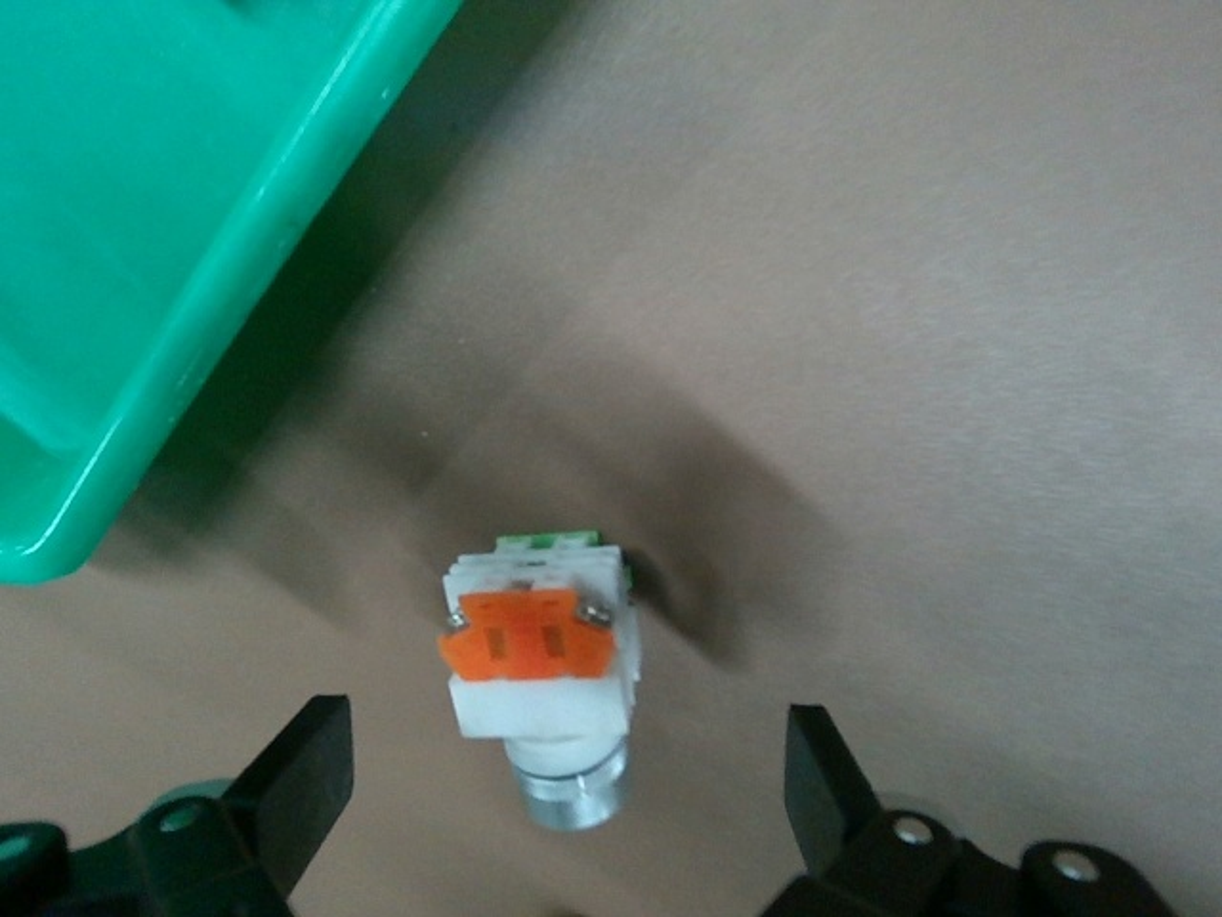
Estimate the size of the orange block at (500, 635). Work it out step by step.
Actual size ~ 3.4 cm
Edge pixels: (441, 637), (609, 632)
Size in pixels = sqrt((609 - 441)**2 + (637 - 632)**2) = 168 px
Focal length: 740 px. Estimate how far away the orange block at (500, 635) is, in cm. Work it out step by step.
Depth = focal length * actual size / size in pixels = 740 * 3.4 / 168 = 15.0 cm
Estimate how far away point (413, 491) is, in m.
0.170
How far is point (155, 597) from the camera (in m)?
0.191
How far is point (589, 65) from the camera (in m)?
0.135
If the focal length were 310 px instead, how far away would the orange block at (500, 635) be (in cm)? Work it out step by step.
Depth = focal length * actual size / size in pixels = 310 * 3.4 / 168 = 6.3 cm
